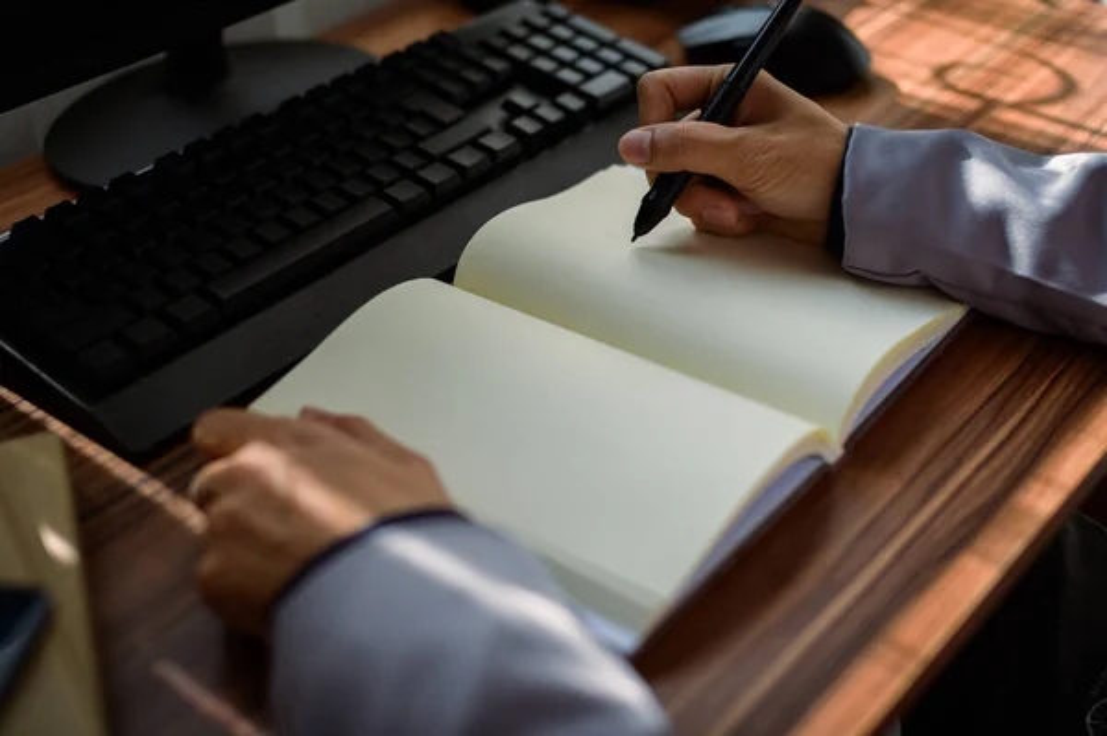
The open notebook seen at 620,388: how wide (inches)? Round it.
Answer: 12 in
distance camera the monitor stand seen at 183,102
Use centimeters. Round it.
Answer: 115 cm
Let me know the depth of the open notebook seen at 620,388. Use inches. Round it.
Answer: 35 in
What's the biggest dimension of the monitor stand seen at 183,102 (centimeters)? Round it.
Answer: 20 cm
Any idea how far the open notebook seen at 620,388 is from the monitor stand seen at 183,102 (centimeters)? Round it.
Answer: 41 cm
